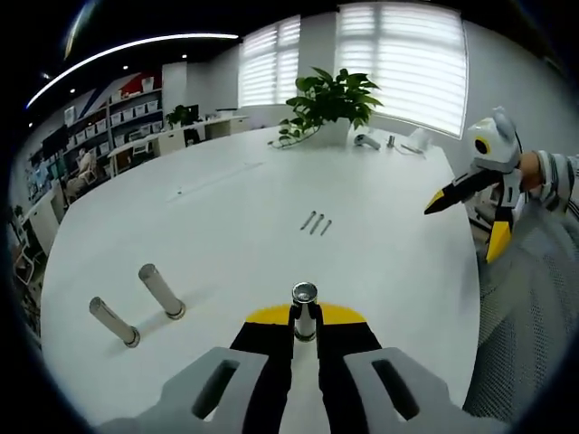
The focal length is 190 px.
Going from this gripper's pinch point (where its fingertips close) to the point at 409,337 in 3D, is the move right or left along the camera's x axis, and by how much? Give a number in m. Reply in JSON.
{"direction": "right", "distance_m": 0.102}

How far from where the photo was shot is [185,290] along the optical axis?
0.179m

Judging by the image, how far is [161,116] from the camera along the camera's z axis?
10.662 feet

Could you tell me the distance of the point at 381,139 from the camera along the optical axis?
3.459 feet

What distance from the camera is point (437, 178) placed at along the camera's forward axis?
54.3 cm

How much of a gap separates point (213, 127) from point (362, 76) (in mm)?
3311

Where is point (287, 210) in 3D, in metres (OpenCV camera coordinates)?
(-0.025, -0.018, 0.324)

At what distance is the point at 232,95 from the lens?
134.51 inches

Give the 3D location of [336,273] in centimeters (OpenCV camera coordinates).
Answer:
(4.1, 6.1, 21.4)

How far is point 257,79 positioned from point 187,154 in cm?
328.9

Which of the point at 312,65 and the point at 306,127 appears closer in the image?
the point at 306,127

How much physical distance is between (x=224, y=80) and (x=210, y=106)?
3.141 ft

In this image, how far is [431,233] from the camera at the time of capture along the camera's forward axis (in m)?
0.280

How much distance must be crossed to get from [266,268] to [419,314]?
0.605ft

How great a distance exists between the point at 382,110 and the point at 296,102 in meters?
1.813

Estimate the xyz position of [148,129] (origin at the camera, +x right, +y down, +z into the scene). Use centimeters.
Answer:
(-371.3, -220.9, 313.5)

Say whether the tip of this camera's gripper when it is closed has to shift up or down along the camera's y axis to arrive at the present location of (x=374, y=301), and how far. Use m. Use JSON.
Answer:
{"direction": "down", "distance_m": 0.028}

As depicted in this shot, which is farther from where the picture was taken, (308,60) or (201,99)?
(201,99)

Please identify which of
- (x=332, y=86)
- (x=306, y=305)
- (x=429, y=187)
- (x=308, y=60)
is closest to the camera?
(x=306, y=305)

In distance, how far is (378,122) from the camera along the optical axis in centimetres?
197.1

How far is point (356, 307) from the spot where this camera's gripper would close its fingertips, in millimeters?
86

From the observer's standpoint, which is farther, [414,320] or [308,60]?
[308,60]

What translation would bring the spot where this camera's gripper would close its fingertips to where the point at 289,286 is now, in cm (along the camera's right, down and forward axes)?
(-1.6, 1.2, 8.3)

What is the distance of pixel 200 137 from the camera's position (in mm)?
3400

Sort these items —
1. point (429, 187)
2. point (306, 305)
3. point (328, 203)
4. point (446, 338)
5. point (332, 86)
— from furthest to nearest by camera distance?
point (332, 86) > point (429, 187) > point (328, 203) > point (446, 338) > point (306, 305)

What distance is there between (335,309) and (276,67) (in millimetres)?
3688

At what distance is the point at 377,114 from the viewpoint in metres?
1.952
